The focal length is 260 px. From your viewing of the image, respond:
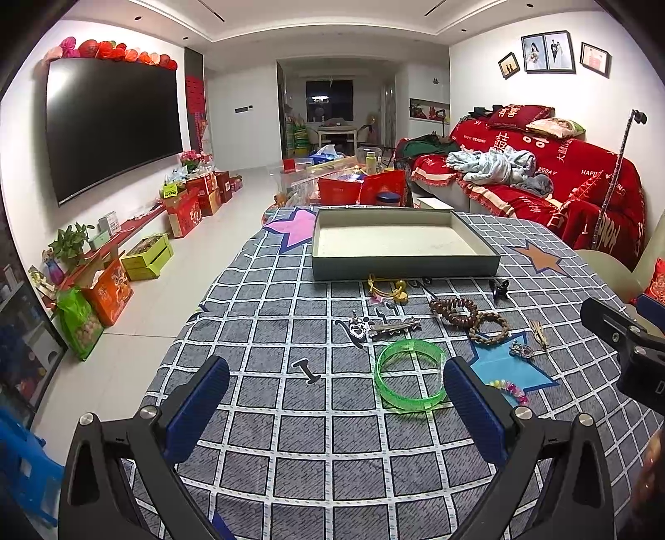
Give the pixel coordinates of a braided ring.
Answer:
(491, 327)

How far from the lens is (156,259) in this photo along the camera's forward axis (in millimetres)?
1468

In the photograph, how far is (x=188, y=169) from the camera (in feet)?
7.91

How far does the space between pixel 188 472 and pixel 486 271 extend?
44.3 centimetres

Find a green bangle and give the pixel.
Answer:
(410, 376)

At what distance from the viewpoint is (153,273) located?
1.41 meters

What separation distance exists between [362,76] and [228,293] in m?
6.18

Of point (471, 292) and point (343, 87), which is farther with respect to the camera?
point (343, 87)

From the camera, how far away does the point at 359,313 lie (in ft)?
0.97

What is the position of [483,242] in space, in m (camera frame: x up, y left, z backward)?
(0.073, -0.256, -0.387)

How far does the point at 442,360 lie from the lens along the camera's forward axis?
0.756 feet

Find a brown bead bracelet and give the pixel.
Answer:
(452, 310)

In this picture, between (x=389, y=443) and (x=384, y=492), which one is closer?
(x=384, y=492)

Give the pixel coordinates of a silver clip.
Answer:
(393, 326)

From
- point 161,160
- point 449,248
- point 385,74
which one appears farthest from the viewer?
point 385,74

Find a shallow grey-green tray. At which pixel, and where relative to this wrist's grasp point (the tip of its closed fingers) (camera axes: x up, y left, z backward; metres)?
(403, 266), offset (0.060, -0.093, -0.211)

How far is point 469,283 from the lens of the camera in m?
0.34

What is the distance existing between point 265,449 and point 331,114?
611.5cm

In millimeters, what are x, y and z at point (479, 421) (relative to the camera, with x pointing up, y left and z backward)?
(-47, -49, -68)

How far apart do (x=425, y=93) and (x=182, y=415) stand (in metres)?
5.31

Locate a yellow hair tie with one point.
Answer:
[386, 288]

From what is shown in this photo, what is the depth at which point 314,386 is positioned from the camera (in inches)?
8.54

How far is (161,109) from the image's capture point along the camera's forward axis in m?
1.71
